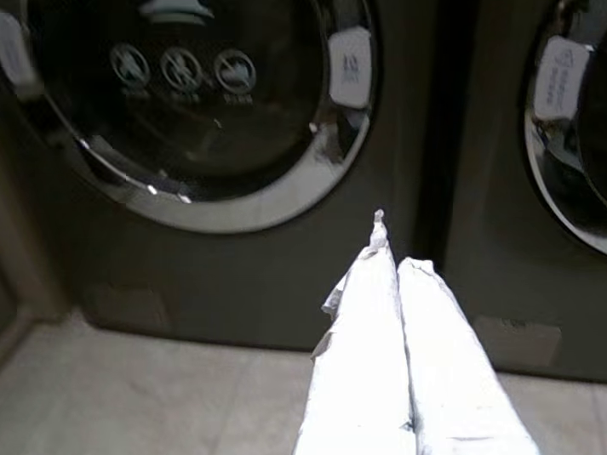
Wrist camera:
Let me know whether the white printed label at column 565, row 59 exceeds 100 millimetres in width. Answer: No.
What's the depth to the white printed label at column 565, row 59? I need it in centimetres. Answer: About 68.4 centimetres.
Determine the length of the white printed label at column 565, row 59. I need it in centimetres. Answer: About 9.7 centimetres.
